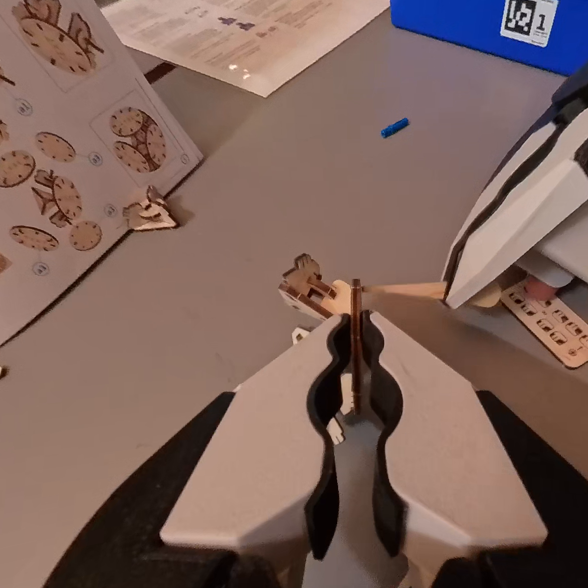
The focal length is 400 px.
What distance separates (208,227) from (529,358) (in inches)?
8.26

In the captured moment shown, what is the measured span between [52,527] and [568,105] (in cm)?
29.3

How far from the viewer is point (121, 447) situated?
0.643 ft

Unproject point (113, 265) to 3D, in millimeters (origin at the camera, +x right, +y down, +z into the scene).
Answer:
(-106, -13, 278)

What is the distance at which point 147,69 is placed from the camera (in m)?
0.436

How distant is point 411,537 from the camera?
0.062 m

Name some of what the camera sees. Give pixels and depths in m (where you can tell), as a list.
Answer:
- grey table (91, 420): 0.209 m
- slotted wooden disc (356, 342)
- perforated strip (557, 331): 0.179 m

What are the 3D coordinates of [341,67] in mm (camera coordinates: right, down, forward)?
(48, -191, 383)

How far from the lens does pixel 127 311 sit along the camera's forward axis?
0.251 meters

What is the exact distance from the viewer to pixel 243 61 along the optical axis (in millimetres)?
417

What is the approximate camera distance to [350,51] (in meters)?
0.400

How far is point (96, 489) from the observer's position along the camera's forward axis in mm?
186

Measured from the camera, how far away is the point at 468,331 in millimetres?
193
